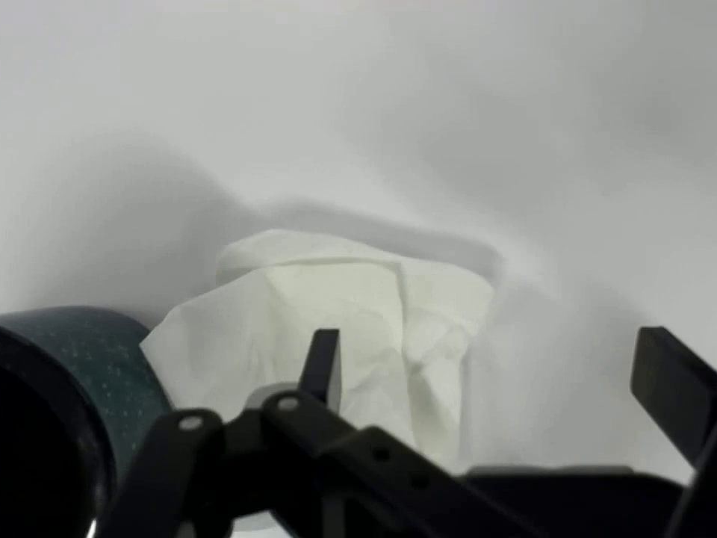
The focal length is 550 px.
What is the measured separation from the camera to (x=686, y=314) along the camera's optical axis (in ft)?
0.831

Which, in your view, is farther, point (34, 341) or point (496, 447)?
point (496, 447)

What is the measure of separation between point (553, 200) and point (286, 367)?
14.4 cm

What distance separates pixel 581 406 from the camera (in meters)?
0.256

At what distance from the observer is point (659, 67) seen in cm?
25.0

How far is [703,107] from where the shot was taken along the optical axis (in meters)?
0.250

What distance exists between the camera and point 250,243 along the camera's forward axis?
24.8 centimetres

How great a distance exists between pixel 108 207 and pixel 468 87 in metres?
0.174

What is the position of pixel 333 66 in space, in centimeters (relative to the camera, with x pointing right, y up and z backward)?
(-1.1, 9.3, -25.4)

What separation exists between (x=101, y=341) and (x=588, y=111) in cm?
22.9

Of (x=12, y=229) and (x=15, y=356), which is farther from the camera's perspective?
(x=12, y=229)

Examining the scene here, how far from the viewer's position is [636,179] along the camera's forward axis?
25.2 centimetres

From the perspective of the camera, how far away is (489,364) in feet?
0.838

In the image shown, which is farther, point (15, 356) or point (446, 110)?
point (446, 110)

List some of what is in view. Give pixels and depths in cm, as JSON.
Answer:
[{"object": "white crumpled napkin", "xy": [361, 307], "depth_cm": 24.5}, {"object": "dark teal mug", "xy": [118, 374], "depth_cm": 19.3}]

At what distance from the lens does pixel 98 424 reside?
16.8 centimetres

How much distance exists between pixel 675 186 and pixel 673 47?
0.212 feet

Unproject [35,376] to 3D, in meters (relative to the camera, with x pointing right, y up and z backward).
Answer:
(-0.096, -0.032, -0.168)
